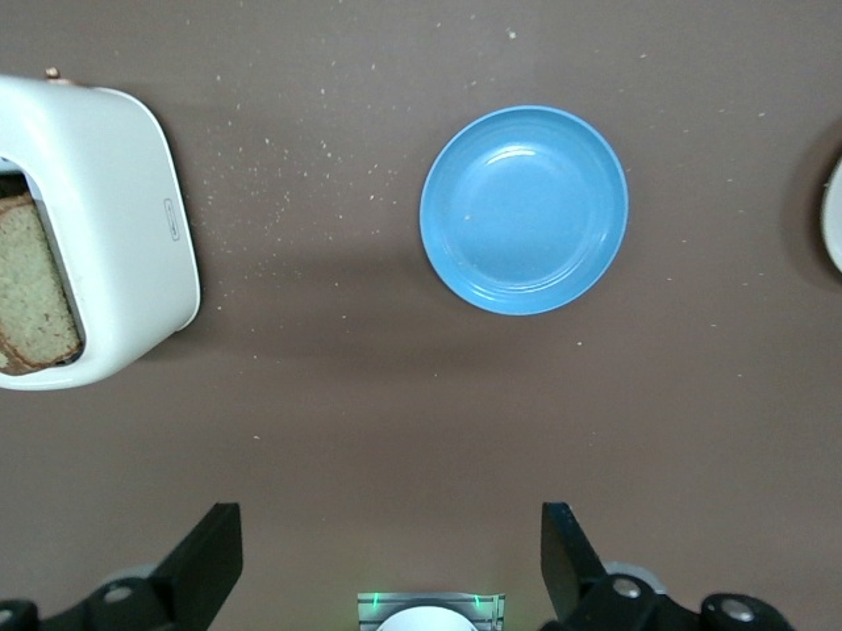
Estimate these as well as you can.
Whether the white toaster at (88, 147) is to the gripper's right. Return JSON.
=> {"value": false}
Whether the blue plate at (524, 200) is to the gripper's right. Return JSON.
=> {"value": true}
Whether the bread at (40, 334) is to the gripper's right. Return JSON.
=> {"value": false}
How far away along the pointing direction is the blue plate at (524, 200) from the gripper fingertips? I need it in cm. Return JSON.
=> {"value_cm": 34.8}
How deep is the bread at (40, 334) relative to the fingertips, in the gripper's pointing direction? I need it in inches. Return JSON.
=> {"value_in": 6.9}
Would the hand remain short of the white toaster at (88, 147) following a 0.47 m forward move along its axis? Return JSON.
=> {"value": false}
